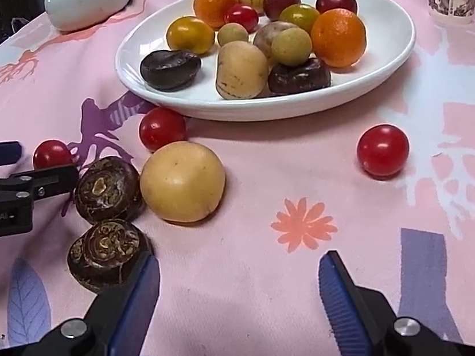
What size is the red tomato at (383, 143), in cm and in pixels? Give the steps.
Actual size ≈ 2.9 cm
Edges: (383, 124), (383, 178)
Size in pixels = 178 − 124 = 54 px
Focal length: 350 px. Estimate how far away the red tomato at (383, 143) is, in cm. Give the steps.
Distance = focal length × actual size / size in pixels = 350 × 2.9 / 54 = 18.8 cm
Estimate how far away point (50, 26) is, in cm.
50.2
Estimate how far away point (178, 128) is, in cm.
22.4
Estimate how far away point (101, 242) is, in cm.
16.5
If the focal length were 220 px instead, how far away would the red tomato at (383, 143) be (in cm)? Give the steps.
Distance = focal length × actual size / size in pixels = 220 × 2.9 / 54 = 11.8 cm
